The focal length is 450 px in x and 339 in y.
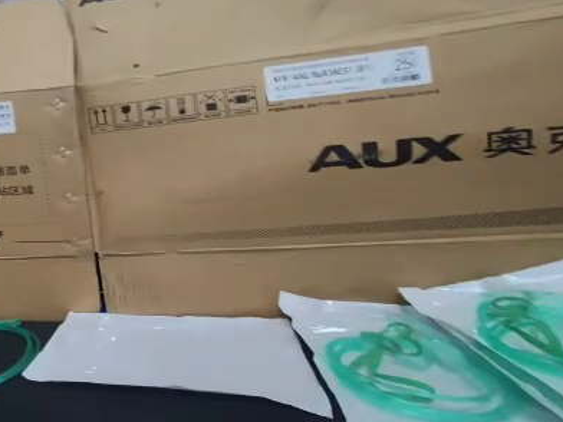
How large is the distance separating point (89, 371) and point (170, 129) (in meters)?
0.334

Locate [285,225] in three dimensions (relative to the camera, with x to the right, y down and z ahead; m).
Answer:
(0.002, 0.020, 0.545)

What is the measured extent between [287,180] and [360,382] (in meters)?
0.246

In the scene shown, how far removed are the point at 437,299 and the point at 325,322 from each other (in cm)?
11.1

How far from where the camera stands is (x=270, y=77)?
505 millimetres

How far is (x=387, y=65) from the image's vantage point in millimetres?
525

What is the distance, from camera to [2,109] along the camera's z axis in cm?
44.7

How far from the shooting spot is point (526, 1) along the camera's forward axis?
1.799ft

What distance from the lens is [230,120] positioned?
50.2cm

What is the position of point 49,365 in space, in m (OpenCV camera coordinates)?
(-0.203, 0.198, 0.393)

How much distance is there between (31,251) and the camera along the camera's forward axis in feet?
1.637

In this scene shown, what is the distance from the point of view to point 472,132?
0.552 meters

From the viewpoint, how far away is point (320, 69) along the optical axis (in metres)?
0.514

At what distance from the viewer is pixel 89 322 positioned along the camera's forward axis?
516 mm

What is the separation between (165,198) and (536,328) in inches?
13.58

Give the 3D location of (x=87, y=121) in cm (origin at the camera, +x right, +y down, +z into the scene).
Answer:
(-20.1, -13.5, 47.8)
